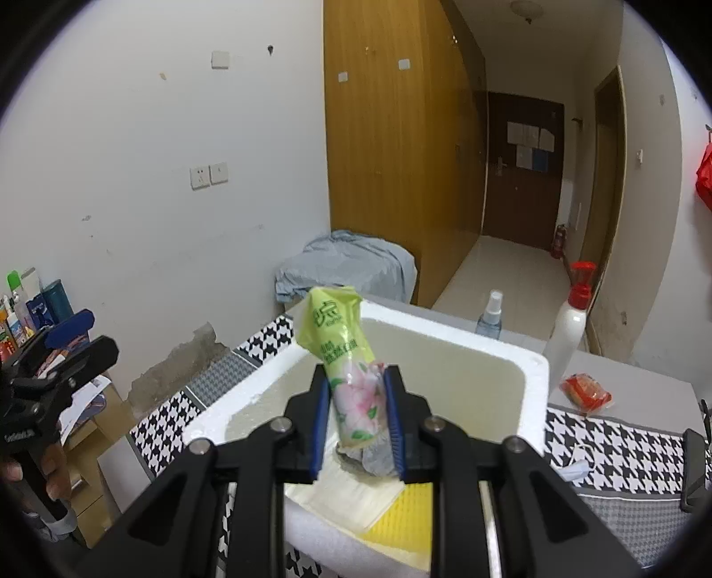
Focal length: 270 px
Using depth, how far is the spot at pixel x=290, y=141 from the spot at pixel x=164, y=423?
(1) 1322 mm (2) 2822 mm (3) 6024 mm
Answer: 1
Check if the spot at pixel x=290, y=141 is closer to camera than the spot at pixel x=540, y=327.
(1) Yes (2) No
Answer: 1
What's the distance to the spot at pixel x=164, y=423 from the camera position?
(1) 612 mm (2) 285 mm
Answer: 2
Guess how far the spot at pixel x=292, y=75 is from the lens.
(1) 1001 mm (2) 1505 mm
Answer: 1
